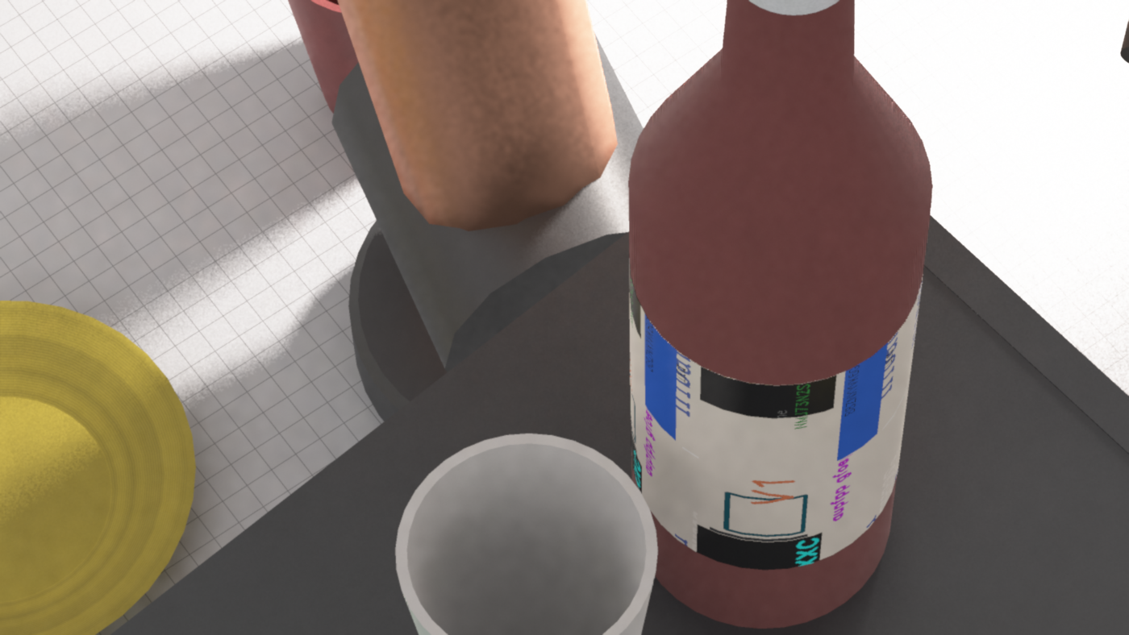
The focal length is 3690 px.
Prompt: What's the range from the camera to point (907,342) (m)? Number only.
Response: 0.96

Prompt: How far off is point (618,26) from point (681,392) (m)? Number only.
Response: 0.60

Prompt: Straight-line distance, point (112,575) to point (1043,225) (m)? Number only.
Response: 0.40

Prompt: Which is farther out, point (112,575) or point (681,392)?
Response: point (112,575)

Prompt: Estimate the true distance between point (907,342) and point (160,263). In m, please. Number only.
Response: 0.58

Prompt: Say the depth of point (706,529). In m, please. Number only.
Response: 1.02

